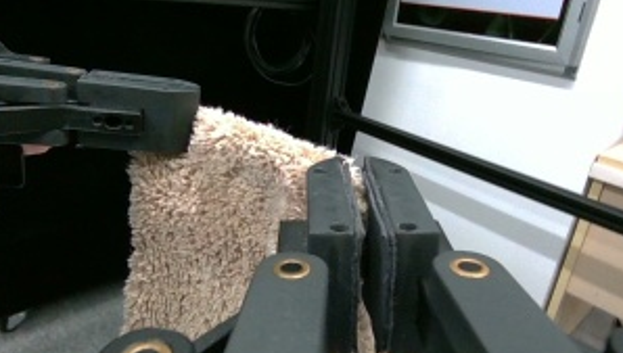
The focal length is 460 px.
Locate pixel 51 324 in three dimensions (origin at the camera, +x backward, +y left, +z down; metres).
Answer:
(-1.447, 0.824, 0.470)

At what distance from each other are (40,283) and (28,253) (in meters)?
0.114

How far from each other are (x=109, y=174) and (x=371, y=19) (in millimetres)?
943

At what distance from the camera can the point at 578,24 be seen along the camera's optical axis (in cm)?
110.5

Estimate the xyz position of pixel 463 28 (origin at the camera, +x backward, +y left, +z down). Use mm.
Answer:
(-1328, -449, -440)

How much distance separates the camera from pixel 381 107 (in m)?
1.620

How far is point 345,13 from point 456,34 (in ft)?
1.106

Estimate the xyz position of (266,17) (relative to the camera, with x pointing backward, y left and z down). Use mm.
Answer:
(-1345, 133, -474)

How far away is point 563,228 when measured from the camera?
1246mm

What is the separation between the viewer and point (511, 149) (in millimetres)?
1302

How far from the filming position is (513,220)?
53.06 inches

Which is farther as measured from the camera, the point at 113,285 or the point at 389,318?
the point at 113,285

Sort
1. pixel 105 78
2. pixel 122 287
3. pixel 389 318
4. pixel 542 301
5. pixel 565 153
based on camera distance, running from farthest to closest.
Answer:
pixel 122 287 > pixel 542 301 > pixel 565 153 > pixel 105 78 > pixel 389 318

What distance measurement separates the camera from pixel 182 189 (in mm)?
172

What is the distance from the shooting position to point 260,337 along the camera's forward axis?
0.179 feet

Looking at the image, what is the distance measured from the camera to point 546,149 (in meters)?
1.228

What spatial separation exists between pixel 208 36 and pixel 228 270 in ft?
3.961

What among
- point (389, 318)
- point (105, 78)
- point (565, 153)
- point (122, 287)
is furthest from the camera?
point (122, 287)

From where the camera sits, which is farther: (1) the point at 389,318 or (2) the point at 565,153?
(2) the point at 565,153

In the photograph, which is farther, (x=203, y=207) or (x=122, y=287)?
(x=122, y=287)

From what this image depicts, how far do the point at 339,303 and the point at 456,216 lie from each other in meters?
1.492

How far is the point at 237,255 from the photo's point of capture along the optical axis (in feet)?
0.575

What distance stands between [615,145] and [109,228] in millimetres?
1517
